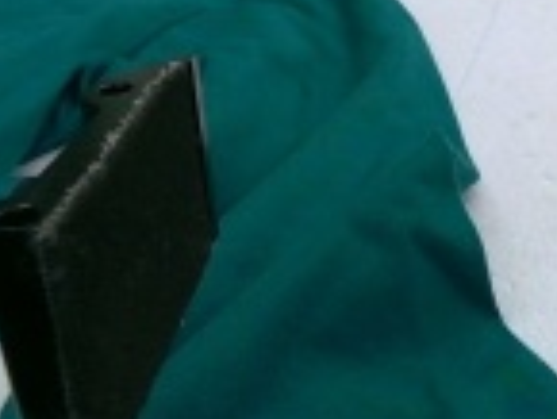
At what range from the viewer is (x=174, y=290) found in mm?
106

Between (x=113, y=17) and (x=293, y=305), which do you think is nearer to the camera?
(x=293, y=305)

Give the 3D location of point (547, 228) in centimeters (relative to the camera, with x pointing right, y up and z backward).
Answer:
(6.7, -0.5, -20.3)

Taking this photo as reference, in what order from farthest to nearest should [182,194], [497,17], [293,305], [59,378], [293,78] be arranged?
[497,17], [293,78], [293,305], [182,194], [59,378]

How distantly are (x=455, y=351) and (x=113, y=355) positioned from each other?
0.327 feet

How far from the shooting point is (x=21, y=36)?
308 millimetres

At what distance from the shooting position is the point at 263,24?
0.928ft

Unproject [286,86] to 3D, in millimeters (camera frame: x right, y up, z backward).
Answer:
(3, 37, -255)

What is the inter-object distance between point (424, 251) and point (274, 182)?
0.182 feet

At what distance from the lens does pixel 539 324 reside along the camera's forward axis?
177mm

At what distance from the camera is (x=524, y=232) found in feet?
0.663

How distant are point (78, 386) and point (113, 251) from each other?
14 millimetres

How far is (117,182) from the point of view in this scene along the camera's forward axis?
0.089 meters

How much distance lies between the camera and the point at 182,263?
0.108 meters

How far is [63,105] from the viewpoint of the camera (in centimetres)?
26.4

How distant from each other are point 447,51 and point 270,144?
85 mm

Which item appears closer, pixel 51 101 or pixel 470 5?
pixel 51 101

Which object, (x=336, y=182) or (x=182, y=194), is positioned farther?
(x=336, y=182)

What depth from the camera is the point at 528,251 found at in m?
0.197

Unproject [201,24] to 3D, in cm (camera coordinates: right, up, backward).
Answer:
(-2.5, 6.2, -28.7)

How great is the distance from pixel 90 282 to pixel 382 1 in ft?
0.728

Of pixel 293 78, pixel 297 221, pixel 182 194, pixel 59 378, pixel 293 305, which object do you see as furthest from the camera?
pixel 293 78
